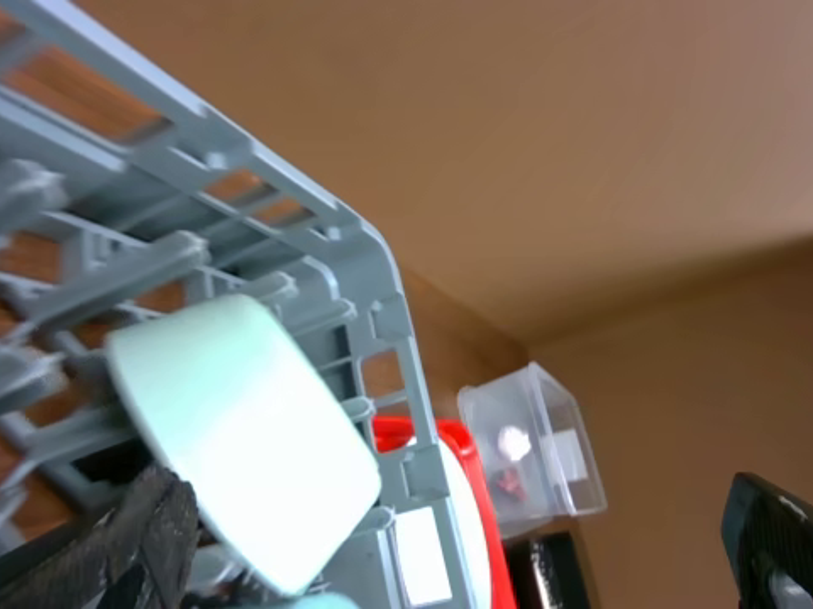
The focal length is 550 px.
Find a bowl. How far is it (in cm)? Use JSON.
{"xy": [239, 430], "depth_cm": 16.1}
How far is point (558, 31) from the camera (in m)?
0.378
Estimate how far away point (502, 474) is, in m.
0.642
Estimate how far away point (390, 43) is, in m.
0.352
